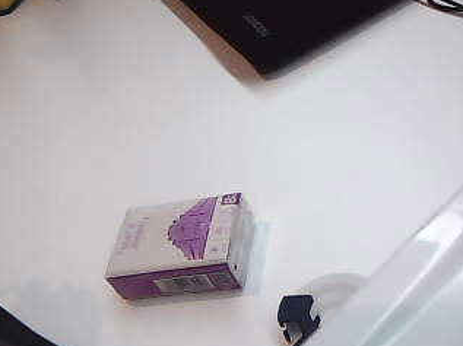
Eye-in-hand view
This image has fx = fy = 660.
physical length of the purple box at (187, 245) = 7.7 centimeters
